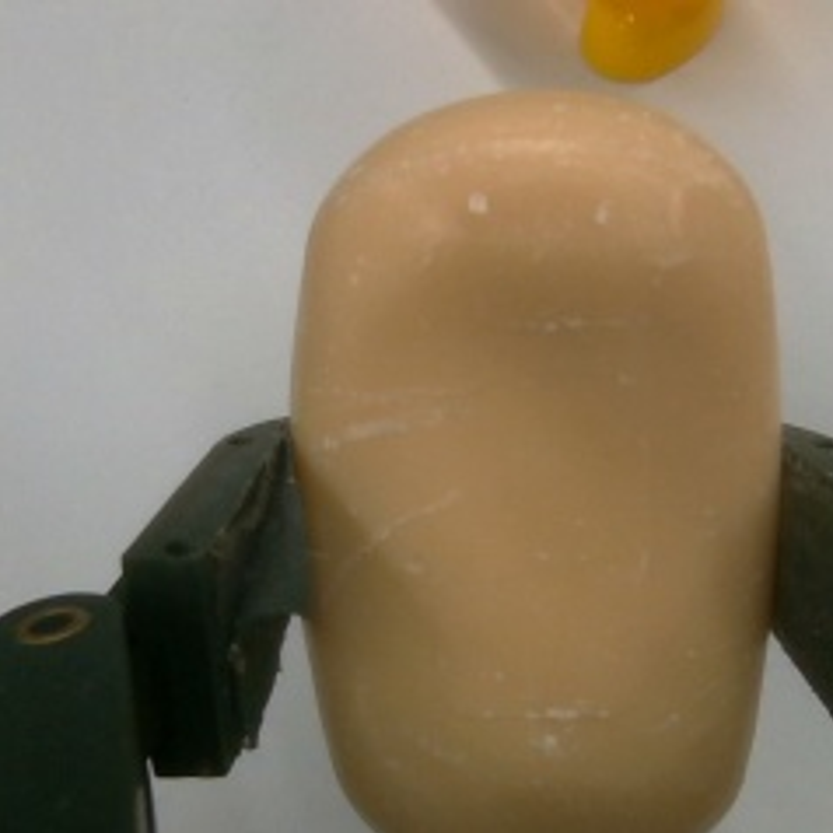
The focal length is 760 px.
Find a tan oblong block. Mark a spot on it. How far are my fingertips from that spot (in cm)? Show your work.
Where the fingertips would meet: at (513, 463), depth ≈ 11.2 cm
Tan oblong block: at (533, 411), depth ≈ 7.4 cm
Ahead = object depth − fingertip depth = 7.4 − 11.2 = -3.8 cm
Right of the fingertips ≈ -0.1 cm
Down from the fingertips ≈ -0.7 cm
Straight-line distance = √(ahead² + right² + down²) = √((-3.8)² + (-0.1)² + (-0.7)²) = 3.9 cm
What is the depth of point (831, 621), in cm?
7.7
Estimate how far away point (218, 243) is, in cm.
19.0
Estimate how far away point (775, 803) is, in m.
0.145
